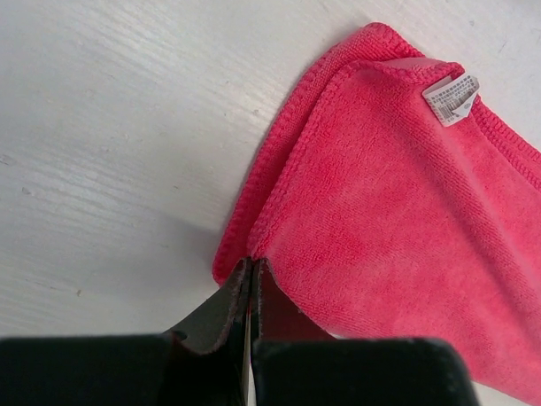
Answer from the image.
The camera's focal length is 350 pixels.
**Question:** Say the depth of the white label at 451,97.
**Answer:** approx. 5.9 in

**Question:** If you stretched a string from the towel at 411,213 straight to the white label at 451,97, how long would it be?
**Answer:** approx. 2.2 in

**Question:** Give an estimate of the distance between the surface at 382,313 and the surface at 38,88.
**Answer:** approx. 7.3 in

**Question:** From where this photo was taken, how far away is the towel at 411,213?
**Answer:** approx. 6.8 in

